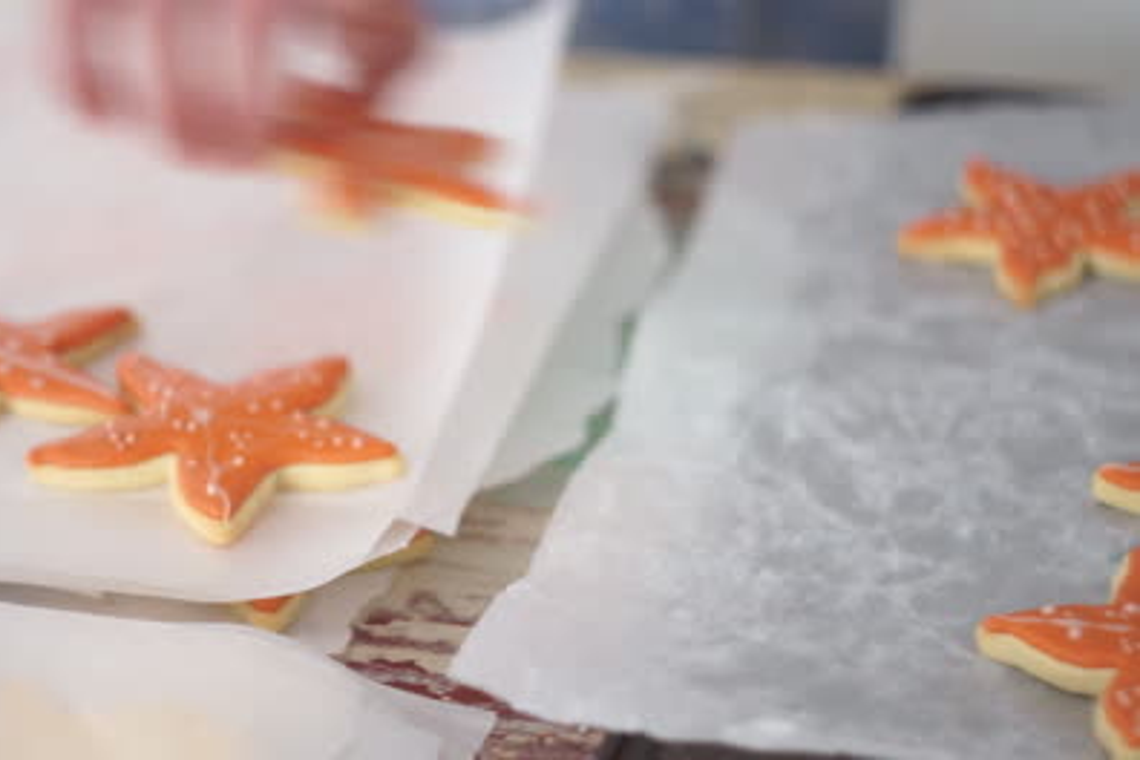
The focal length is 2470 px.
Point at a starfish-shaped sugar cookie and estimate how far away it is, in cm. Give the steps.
Position in the image: (223, 441)
Endpoints: (30, 453), (395, 447)
Size in the image = √((395 - 30)² + (453 - 447)²) = 365 px
Real size ≈ 8.5 cm
Depth = focal length × real size / size in the image = 2470 × 8.5 / 365 = 57.5 cm
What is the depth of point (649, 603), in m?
0.533
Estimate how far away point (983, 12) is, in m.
0.770
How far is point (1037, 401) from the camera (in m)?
0.604
